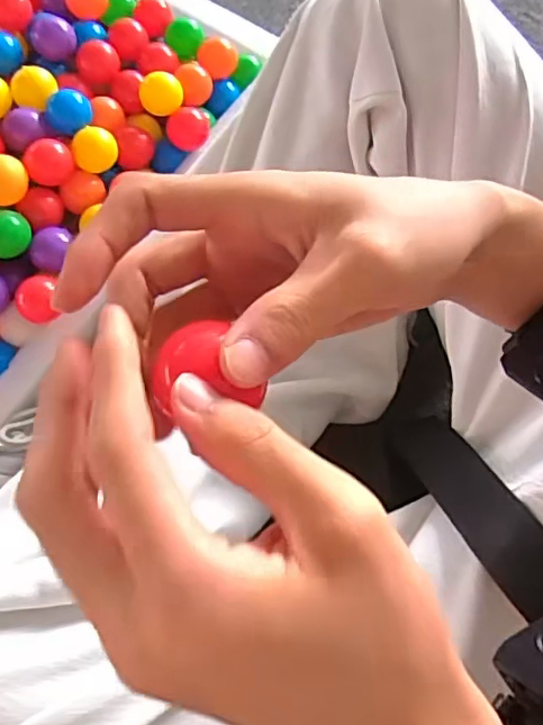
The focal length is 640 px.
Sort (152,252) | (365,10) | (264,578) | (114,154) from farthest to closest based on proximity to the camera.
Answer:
(114,154) → (365,10) → (152,252) → (264,578)

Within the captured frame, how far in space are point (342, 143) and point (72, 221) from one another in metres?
0.240

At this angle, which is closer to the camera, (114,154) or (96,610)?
(96,610)

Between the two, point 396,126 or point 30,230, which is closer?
point 396,126

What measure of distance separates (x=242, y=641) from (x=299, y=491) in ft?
0.120

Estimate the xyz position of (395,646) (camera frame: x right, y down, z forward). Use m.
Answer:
(0.031, 0.071, 0.171)

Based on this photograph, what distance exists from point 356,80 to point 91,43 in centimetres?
27.6

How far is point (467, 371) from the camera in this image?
0.436 metres

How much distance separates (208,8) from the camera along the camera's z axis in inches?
23.92

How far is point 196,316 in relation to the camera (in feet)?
0.824

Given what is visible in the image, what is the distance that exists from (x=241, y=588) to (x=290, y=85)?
36.9cm

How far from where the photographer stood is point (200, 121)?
54.0cm

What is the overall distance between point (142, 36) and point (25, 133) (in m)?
0.156

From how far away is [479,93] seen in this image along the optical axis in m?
0.395

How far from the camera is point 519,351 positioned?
0.267 m

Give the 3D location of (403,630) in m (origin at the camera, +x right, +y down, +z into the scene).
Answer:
(0.034, 0.067, 0.173)

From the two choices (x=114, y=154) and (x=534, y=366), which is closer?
(x=534, y=366)

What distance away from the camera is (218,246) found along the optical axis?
0.224 m

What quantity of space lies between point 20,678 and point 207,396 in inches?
8.77

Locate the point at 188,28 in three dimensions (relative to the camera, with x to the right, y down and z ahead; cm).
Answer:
(-7.8, -31.3, 57.0)

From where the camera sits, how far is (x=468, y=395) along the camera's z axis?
0.435 meters

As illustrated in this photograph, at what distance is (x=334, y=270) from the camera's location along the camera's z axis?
7.65 inches

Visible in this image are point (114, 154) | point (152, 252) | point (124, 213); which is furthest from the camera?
point (114, 154)
